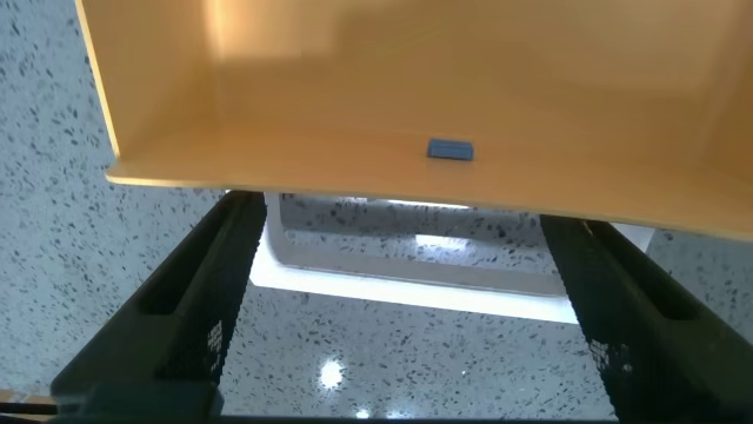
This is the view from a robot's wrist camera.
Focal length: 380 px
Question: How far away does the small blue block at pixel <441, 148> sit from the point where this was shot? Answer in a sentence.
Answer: From the lens, the small blue block at pixel <441, 148> is about 12.2 cm away.

